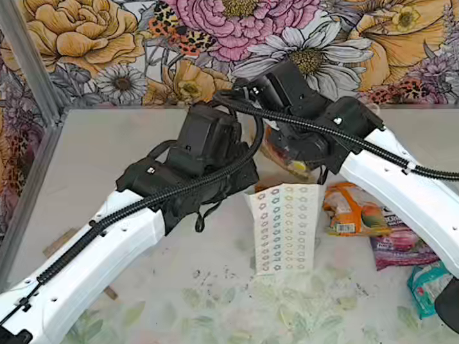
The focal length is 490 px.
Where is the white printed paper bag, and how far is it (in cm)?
(284, 215), 81.4 cm
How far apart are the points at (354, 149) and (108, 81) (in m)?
0.85
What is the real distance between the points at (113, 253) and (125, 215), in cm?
4.3
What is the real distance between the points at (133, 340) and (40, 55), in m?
0.70
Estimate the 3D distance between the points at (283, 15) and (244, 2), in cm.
8.8
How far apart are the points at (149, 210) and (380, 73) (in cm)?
83.0
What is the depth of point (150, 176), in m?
0.56
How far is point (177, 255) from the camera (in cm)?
97.7
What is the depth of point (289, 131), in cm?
62.5
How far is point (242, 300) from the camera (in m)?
0.92
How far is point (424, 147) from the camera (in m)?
1.17
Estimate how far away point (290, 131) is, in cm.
62.5
